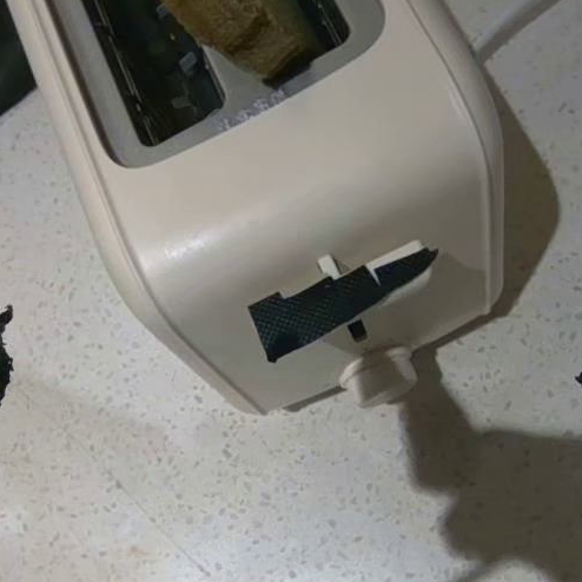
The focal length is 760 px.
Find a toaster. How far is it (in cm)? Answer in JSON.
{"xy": [292, 200], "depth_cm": 22.1}
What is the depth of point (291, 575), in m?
0.363
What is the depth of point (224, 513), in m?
0.378
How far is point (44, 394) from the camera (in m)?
0.419
